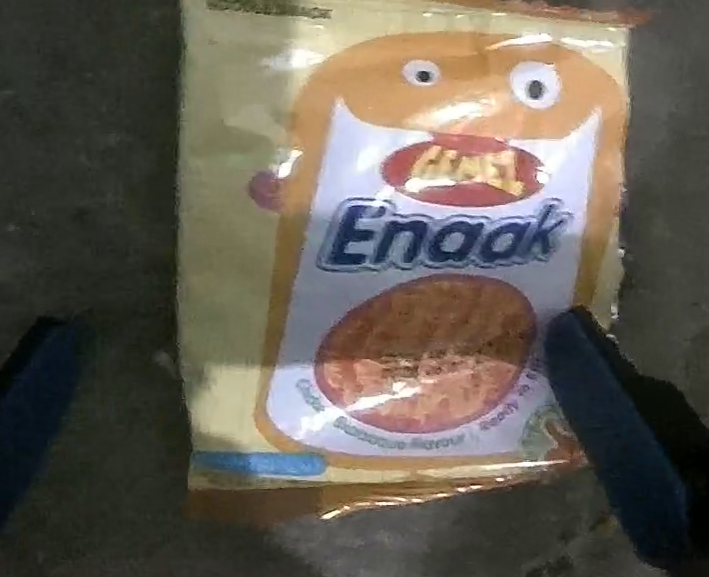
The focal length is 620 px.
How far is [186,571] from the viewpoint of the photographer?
0.409ft

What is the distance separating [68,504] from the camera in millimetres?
116

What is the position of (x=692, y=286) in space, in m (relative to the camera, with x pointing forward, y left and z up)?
(0.111, -0.068, -0.003)

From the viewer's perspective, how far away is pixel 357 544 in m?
0.12

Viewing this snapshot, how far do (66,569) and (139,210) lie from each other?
0.09 m

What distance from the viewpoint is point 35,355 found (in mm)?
95

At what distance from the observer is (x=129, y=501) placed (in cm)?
11.7

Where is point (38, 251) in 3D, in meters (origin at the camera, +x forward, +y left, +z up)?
(0.095, 0.053, 0.004)

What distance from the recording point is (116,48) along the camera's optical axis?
83mm

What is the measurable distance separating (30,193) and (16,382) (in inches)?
1.23

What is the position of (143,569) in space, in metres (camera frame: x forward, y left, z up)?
(0.123, 0.045, -0.066)

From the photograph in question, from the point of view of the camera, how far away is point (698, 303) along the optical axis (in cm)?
11.2

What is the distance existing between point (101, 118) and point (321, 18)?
1.48 inches

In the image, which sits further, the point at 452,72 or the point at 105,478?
the point at 105,478

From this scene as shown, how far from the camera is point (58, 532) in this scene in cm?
11.8

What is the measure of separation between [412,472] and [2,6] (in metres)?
0.11

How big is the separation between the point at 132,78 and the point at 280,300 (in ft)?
0.14

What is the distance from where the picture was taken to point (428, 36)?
83 mm

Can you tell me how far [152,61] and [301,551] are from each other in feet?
0.33
